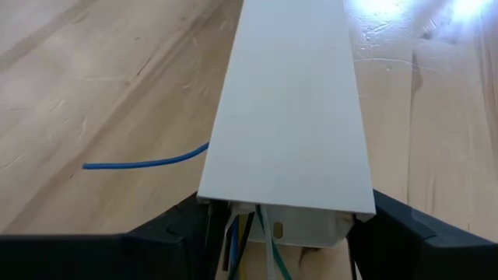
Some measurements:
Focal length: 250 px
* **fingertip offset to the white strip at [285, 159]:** Right: 0cm, up: 2cm, back: 3cm.
